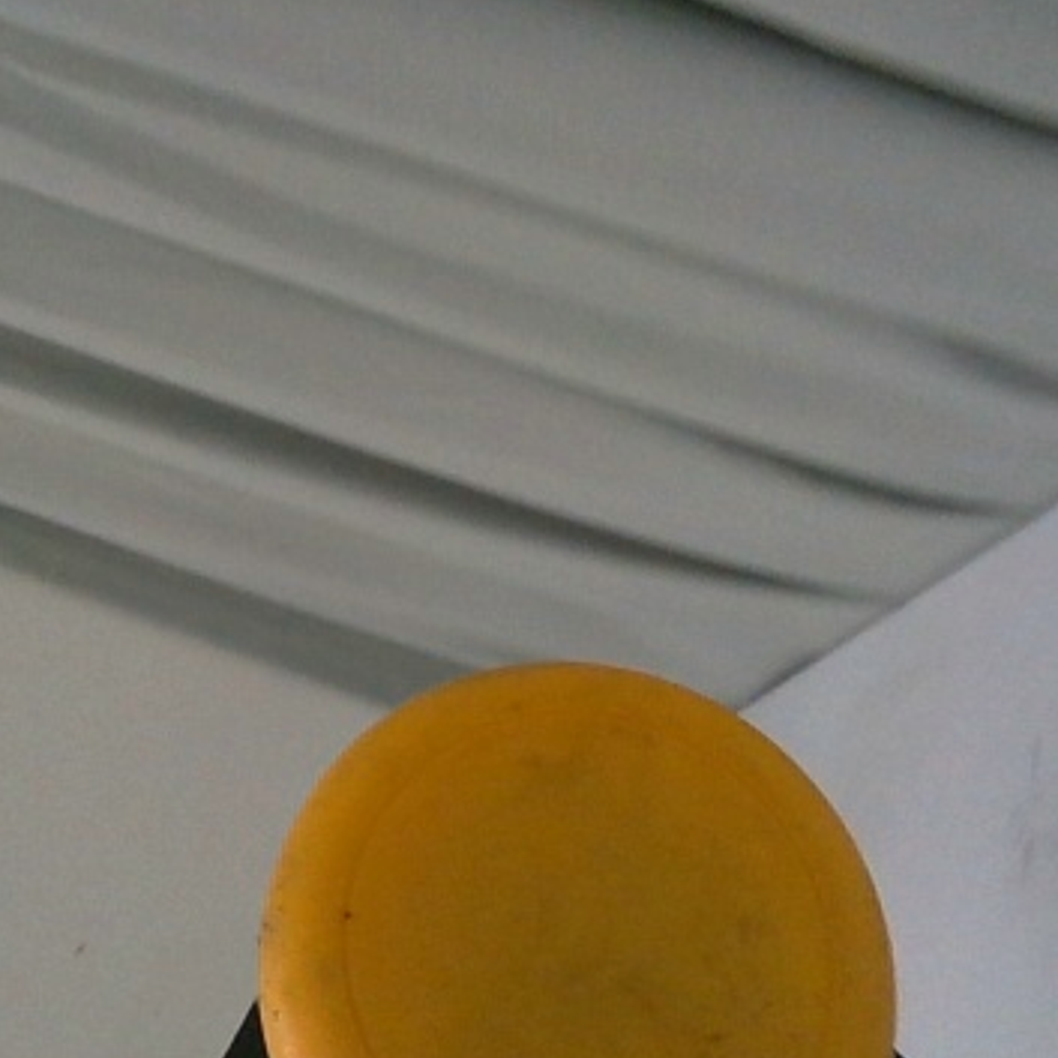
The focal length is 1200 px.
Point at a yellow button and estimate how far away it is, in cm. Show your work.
Position in the image: (573, 963)
Edges: (262, 987), (891, 987)
Size in pixels = 891 - 262 = 629 px
Real size ≈ 3.6 cm
Distance = focal length * real size / size in pixels = 1200 * 3.6 / 629 = 6.9 cm
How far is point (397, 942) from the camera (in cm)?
6.7
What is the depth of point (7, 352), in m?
0.652
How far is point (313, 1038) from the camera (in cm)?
6.6
